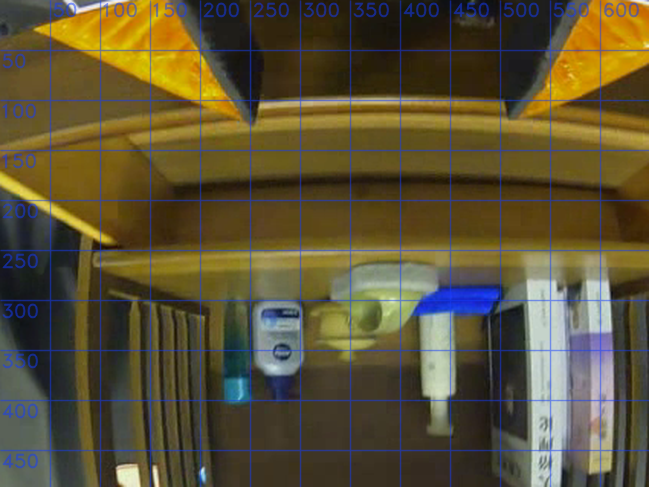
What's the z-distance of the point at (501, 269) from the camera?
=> 42.9 centimetres
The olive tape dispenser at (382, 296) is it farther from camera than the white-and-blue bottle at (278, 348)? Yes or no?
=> No
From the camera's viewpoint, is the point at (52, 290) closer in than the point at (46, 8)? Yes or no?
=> No
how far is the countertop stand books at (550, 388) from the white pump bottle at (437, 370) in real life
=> 14.7 centimetres
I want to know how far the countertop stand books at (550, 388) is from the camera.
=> 45.6 centimetres
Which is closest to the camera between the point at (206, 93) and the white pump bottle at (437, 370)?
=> The point at (206, 93)
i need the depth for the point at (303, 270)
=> 44.2 centimetres
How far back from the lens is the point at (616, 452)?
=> 47.6 centimetres
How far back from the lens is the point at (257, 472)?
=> 63.9 centimetres
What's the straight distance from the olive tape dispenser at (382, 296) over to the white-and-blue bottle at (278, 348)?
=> 23.7 centimetres
